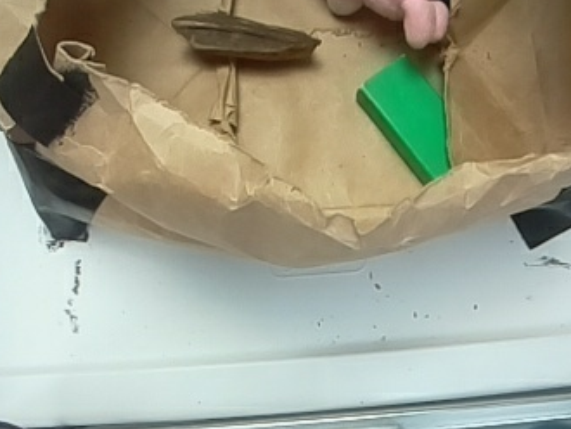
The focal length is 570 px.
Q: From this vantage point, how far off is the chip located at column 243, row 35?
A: Its depth is about 28.1 centimeters.
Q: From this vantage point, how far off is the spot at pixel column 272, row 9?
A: Its depth is about 30.3 centimeters.
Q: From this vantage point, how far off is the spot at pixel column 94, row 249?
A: Its depth is about 28.4 centimeters.
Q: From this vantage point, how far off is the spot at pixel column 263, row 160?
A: Its depth is about 28.9 centimeters.
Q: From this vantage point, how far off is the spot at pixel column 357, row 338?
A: Its depth is about 27.7 centimeters.
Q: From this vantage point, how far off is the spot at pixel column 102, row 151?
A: Its depth is about 17.7 centimeters.
